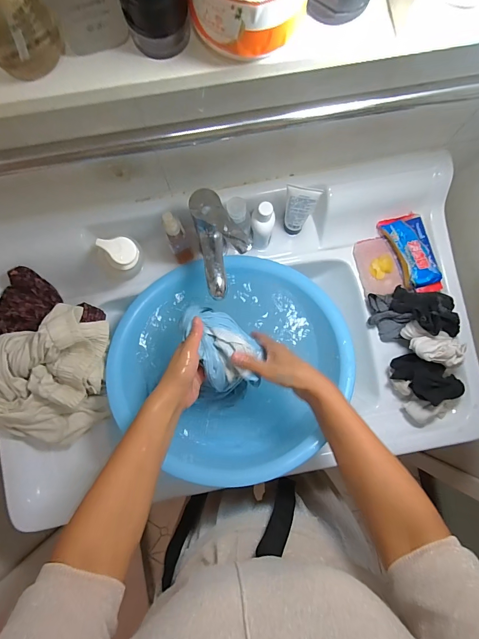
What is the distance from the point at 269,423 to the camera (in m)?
0.542

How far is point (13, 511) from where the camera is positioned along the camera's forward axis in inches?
20.31

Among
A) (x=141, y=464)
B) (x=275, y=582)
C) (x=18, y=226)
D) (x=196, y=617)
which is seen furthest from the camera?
(x=18, y=226)

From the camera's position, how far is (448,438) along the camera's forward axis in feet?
1.696

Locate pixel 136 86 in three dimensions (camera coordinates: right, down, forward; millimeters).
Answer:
(-68, -153, 234)

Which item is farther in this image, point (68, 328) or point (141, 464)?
point (68, 328)

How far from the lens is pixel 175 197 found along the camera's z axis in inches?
21.87

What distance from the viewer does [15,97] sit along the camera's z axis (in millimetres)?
224

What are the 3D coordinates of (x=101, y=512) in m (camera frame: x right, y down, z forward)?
(-0.144, 0.204, 0.336)

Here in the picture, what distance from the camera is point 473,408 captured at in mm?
530

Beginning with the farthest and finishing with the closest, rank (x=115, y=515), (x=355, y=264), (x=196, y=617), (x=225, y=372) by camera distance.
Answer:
(x=355, y=264), (x=225, y=372), (x=115, y=515), (x=196, y=617)

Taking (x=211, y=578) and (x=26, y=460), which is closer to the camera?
(x=211, y=578)

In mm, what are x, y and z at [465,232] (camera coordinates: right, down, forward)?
(449, -170, 654)

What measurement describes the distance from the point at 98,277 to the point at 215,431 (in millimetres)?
335

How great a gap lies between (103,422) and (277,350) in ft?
1.097

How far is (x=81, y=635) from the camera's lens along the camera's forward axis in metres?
0.252

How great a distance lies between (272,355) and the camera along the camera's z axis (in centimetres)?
46.5

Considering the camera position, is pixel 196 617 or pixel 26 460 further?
pixel 26 460

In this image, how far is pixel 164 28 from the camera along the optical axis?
21.7 centimetres

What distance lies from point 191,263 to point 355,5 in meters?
0.413

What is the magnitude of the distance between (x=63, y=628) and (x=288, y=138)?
62.6cm

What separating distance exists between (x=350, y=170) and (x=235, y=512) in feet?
1.912

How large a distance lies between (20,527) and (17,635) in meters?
0.343
